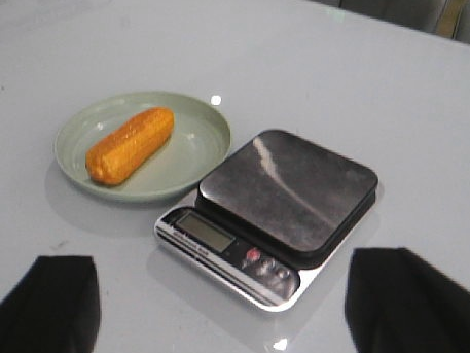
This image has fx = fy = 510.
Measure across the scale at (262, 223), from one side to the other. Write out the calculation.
Real size ≈ 14.0 cm
Edge pixels: (216, 169), (330, 256)
Apparent size = √((330 − 216)² + (256 − 169)²) = 143 px
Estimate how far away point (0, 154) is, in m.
0.585
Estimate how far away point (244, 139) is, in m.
0.614
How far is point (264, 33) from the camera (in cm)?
86.9
